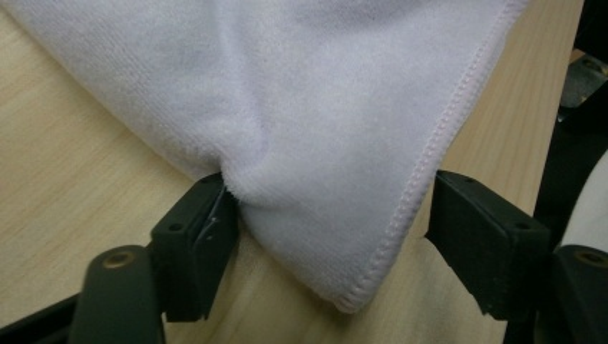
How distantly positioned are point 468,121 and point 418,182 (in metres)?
0.075

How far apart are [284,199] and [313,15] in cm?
7.4

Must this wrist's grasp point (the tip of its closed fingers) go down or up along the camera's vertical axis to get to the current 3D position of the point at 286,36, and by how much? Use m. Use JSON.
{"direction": "up", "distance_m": 0.056}

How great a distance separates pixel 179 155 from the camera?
0.094 meters

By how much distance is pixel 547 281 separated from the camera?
63mm

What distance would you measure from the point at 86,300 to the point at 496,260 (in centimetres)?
8.1

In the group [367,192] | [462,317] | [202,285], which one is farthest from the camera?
[462,317]

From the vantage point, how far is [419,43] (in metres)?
0.119

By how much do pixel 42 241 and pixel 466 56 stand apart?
0.161 meters

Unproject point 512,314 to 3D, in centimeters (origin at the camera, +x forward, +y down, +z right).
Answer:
(6.6, 3.1, 4.5)

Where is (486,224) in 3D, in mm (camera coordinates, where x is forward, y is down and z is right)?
(71, 12, 42)

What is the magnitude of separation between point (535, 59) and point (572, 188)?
0.092 m

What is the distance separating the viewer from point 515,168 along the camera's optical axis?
141 millimetres

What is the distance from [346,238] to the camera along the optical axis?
8.4 centimetres

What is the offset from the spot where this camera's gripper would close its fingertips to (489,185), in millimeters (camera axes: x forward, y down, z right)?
(21, -2, 71)

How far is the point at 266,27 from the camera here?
11.3 cm

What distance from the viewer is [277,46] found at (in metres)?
0.109

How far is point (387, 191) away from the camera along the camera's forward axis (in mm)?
89

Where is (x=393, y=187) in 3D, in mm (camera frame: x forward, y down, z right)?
(90, 4, 26)

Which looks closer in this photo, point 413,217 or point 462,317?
point 413,217

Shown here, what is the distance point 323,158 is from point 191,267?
0.045 metres

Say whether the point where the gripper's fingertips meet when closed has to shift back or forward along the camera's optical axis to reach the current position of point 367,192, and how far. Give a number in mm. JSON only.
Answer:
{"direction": "back", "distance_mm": 26}

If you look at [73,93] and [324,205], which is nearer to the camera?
[324,205]

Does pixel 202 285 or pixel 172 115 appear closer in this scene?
pixel 202 285

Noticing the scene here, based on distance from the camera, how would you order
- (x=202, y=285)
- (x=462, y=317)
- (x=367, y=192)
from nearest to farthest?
(x=202, y=285), (x=367, y=192), (x=462, y=317)

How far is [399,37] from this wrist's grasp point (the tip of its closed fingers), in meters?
0.066

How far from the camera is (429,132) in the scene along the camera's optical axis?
3.93 inches
